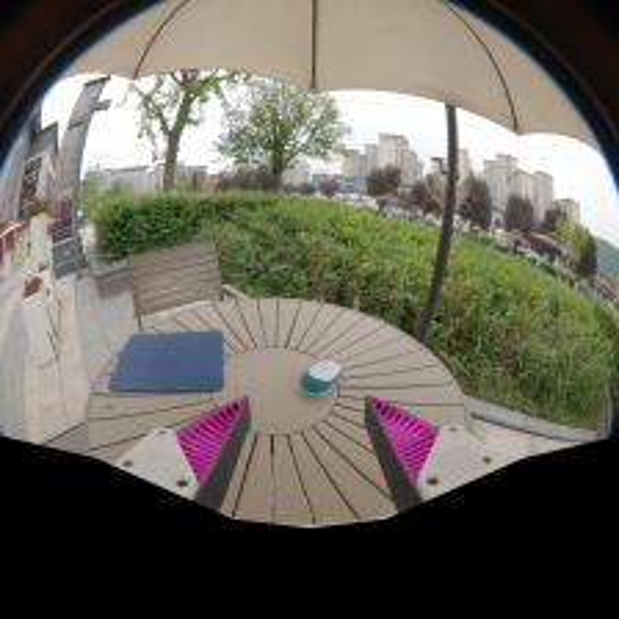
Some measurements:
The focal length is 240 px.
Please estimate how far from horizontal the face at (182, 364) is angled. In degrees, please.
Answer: 1 deg.
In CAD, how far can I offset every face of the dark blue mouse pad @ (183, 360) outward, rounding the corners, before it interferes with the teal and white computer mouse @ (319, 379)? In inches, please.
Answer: 5.8 inches.
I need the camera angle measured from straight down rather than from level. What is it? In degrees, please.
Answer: 64 deg.
